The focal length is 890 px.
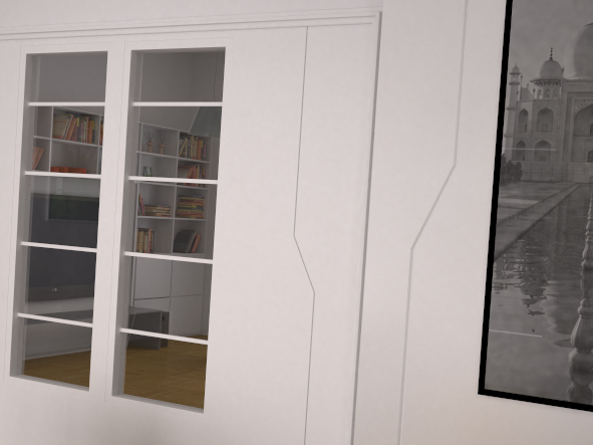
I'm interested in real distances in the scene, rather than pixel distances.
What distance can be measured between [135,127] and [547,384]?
256cm

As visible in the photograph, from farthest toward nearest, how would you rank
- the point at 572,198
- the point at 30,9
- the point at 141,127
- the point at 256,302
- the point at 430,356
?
the point at 30,9 → the point at 141,127 → the point at 256,302 → the point at 430,356 → the point at 572,198

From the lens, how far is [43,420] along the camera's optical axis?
5.02 m

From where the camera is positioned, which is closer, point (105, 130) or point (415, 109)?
point (415, 109)

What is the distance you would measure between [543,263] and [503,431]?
703 millimetres

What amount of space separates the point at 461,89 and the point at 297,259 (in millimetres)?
1136

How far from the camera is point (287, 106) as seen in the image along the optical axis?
4.29 m

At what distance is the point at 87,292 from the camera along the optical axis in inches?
195

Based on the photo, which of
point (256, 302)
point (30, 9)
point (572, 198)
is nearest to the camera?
point (572, 198)

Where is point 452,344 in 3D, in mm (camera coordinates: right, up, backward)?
(650, -507, -3675)

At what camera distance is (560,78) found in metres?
3.47

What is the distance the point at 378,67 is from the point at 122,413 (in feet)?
7.42

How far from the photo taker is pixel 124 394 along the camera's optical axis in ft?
15.7

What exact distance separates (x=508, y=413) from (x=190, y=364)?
5.74ft

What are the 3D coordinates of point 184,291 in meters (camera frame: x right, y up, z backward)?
(-0.58, -0.36, -4.62)

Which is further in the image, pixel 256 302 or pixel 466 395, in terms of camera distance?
pixel 256 302

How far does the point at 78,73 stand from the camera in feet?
16.4

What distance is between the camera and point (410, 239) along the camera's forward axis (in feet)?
12.4

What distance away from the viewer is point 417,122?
3.78 meters

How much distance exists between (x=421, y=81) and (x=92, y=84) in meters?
2.03

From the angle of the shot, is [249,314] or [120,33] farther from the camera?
[120,33]

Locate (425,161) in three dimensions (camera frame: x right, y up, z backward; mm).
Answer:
(548, 259, -3754)

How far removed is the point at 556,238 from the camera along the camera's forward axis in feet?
11.3
